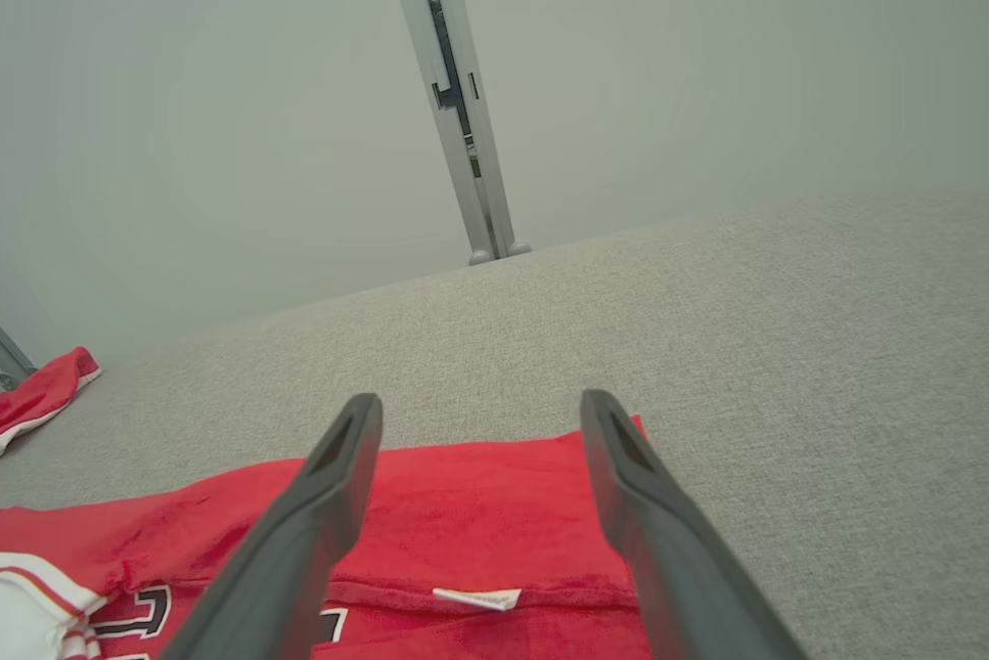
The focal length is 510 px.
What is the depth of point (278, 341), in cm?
45.8
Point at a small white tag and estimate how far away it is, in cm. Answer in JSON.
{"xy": [493, 600], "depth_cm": 18.6}
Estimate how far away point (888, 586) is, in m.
0.179
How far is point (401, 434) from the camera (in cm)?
30.2
